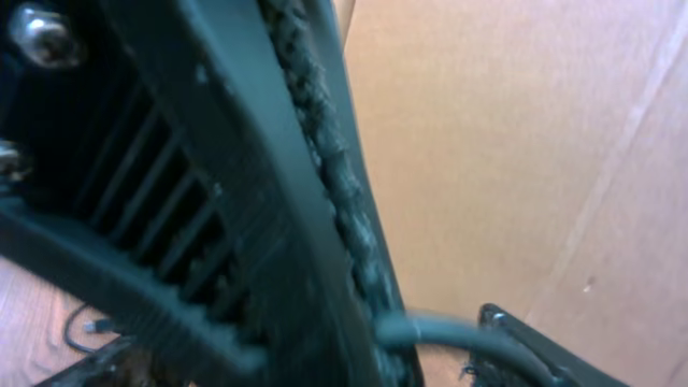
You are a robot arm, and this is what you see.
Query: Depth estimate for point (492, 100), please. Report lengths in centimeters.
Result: Maybe 53 centimetres.
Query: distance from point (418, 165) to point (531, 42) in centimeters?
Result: I'd say 27 centimetres.
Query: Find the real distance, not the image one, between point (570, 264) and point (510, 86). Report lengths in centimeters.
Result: Roughly 26 centimetres in a straight line.
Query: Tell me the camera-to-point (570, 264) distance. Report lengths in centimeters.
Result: The camera is 43 centimetres from point (570, 264).
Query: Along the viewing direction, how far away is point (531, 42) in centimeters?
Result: The depth is 48 centimetres.
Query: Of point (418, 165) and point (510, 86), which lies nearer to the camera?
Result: Point (510, 86) is closer to the camera.
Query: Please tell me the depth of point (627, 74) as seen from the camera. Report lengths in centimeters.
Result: It's about 39 centimetres away.
